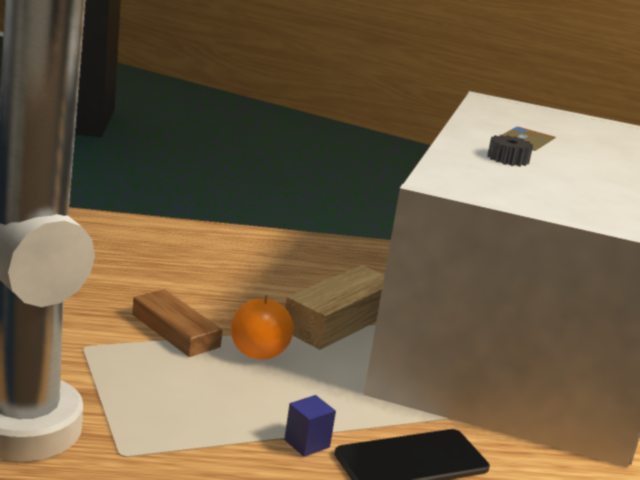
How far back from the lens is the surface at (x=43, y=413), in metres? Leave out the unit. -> 0.94
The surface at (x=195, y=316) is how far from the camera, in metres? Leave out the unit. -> 1.18
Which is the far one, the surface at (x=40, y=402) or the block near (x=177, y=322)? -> block near (x=177, y=322)
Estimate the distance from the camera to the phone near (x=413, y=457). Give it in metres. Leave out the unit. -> 1.01
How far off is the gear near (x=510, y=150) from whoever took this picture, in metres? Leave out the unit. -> 1.14
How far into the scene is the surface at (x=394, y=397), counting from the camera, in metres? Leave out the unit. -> 1.11
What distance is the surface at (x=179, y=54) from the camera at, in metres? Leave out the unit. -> 5.01
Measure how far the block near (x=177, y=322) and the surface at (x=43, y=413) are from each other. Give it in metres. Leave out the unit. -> 0.25
